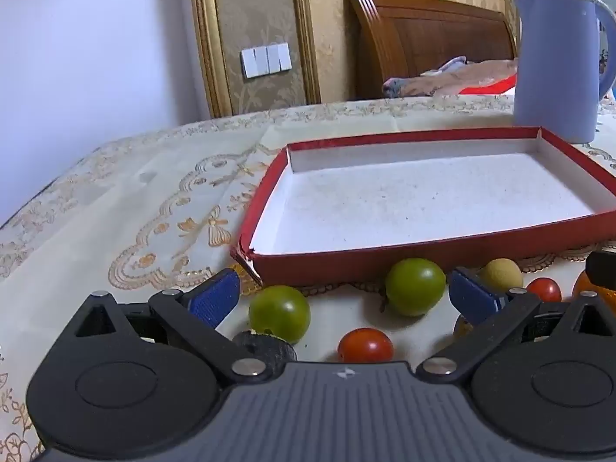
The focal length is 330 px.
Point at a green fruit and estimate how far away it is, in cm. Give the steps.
Position in the image: (414, 283)
Endpoints: (393, 306), (435, 264)
Span in pixels = sqrt((435 - 393)**2 + (306 - 264)**2) = 59 px
Physical span ~ 3.3 cm
Distance from the camera = focal length * physical span / span in pixels = 330 * 3.3 / 59 = 18.5 cm
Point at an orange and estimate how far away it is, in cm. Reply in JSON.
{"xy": [614, 301], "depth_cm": 12.5}
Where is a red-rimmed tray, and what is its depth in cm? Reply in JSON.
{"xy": [342, 208], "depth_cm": 28.7}
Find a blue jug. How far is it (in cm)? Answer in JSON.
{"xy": [559, 91], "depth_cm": 37.4}
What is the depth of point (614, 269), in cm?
12.0
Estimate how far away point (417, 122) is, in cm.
47.5
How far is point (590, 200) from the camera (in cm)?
25.1
